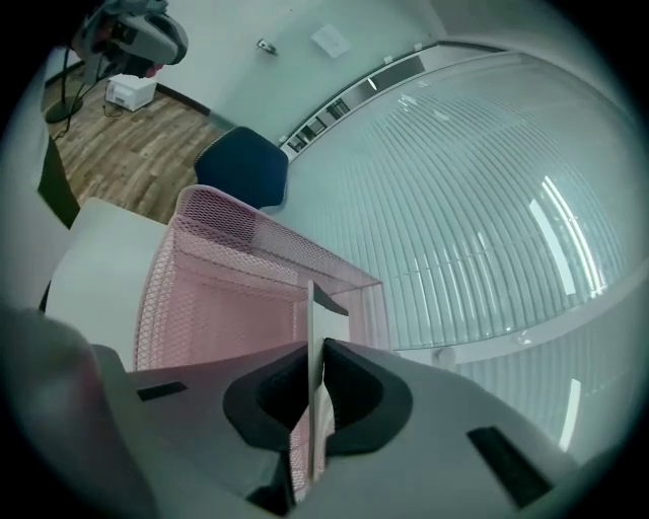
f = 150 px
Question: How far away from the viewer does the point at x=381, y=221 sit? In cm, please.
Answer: 39.3 centimetres

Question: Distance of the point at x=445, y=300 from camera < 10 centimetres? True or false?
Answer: False

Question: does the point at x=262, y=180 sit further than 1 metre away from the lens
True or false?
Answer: False

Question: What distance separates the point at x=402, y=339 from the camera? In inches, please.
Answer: 10.7 inches

